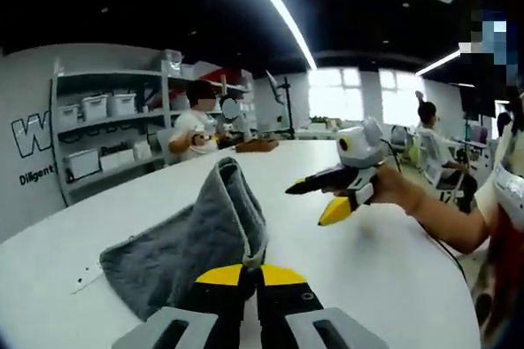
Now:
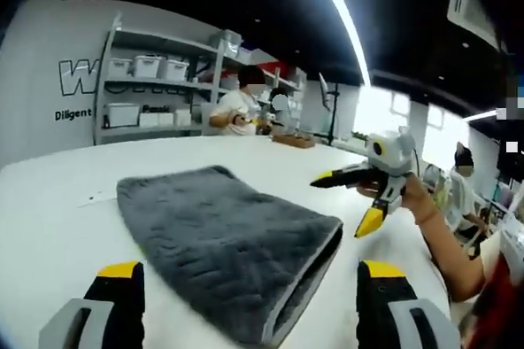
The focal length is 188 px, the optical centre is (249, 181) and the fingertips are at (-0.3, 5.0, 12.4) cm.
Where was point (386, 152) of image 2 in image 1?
[352, 146]
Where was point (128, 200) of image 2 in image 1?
[117, 274]
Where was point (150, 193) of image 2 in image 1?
[136, 260]
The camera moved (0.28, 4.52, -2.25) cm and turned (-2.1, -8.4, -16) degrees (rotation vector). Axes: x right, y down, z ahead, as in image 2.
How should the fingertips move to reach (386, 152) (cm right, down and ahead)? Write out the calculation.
Same point in image 1: (352, 146)
Lens distortion: too large to triangulate
Estimated depth: about 23.7 cm
Right of the camera: about 21.7 cm
Down from the camera: about -4.6 cm
From the fingertips = (right, down, depth) - fingertips = (21.7, -4.6, 23.7) - (-0.3, 5.0, 12.4) = (22.0, -9.6, 11.3) cm
Between the fingers? no
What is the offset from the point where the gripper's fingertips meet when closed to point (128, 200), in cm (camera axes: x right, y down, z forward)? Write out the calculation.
Same point in image 1: (117, 274)
Lens distortion: too large to triangulate
Estimated depth: about 25.9 cm
Right of the camera: about -19.6 cm
Down from the camera: about 3.0 cm
From the fingertips = (right, down, depth) - fingertips = (-19.6, 3.0, 25.9) - (-0.3, 5.0, 12.4) = (-19.3, -2.0, 13.5) cm
Between the fingers? no
